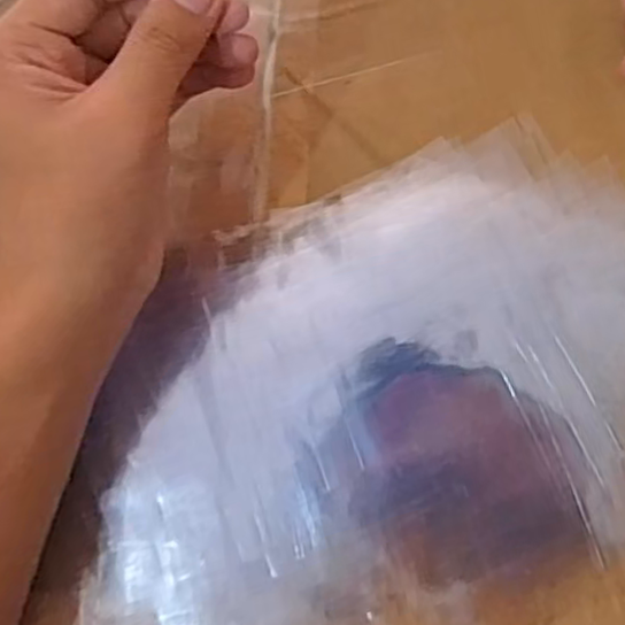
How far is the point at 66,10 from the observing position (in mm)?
253

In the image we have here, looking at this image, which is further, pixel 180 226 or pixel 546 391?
pixel 180 226

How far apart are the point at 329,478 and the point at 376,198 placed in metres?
0.111

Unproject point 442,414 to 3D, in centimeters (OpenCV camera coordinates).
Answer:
(5.3, 3.8, 29.5)

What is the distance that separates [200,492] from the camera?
30.8cm

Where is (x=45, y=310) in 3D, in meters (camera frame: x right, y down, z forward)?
(-0.079, -0.004, 0.255)

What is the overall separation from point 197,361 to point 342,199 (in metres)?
0.085

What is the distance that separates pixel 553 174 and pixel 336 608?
7.42 inches

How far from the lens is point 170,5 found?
0.247 metres

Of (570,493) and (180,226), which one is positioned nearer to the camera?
(570,493)

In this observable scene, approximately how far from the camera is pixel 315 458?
0.300 m

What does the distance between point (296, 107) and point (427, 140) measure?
0.061m

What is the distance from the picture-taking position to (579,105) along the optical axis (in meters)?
0.299

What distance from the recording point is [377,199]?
1.013 ft

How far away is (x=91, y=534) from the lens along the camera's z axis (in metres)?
0.319

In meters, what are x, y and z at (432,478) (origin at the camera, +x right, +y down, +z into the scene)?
(0.049, 0.062, 0.296)

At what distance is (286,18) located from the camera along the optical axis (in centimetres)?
32.9

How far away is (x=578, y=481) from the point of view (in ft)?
0.952

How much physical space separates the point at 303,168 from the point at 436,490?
0.142 meters

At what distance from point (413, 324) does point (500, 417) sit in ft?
0.165
